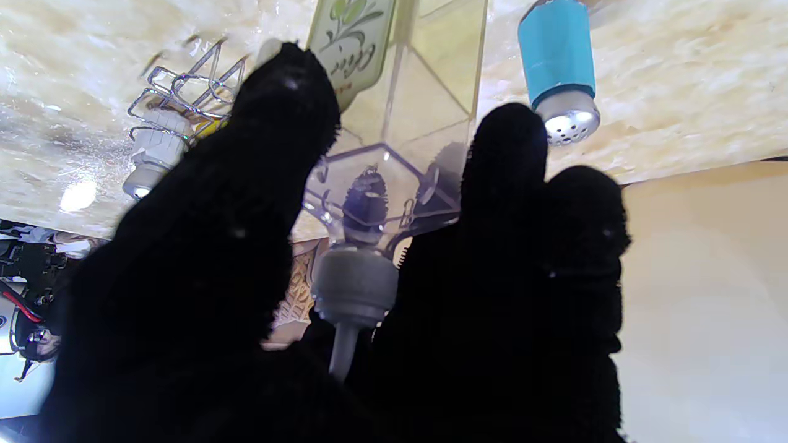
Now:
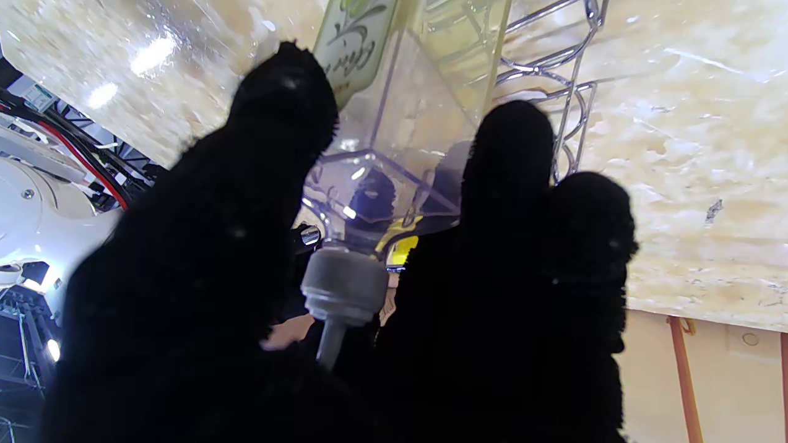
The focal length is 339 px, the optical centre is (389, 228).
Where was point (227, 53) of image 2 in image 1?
[23, 128]
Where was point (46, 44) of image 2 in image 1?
out of view
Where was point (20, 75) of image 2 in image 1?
out of view
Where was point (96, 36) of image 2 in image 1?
out of view
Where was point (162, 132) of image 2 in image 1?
out of view
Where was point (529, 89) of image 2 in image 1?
hidden
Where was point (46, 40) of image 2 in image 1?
out of view
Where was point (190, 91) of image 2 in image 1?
[7, 159]
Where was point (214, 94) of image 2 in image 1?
[30, 157]
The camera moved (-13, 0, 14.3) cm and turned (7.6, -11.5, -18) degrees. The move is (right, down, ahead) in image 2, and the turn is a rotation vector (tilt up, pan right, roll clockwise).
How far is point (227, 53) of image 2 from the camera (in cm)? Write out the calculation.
In image 1: (23, 128)
Lens distortion: too large to triangulate
Estimated depth ≈ 32.0 cm
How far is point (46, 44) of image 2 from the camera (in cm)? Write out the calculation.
In image 1: out of view, so can't triangulate
Estimated depth ≈ 45.6 cm
